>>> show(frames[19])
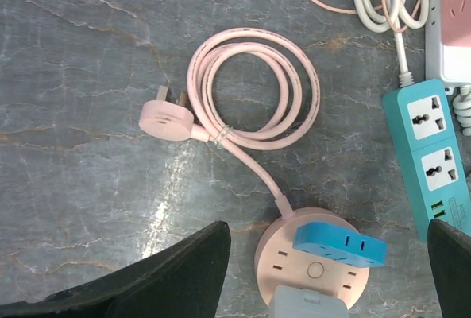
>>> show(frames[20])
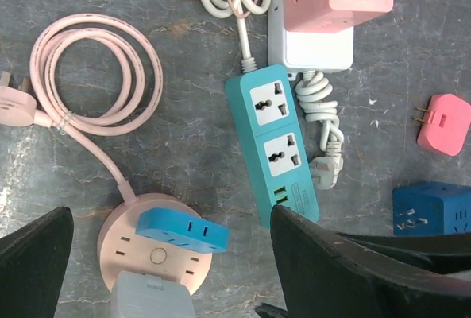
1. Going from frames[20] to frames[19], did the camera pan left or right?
Left
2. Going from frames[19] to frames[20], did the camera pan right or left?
Right
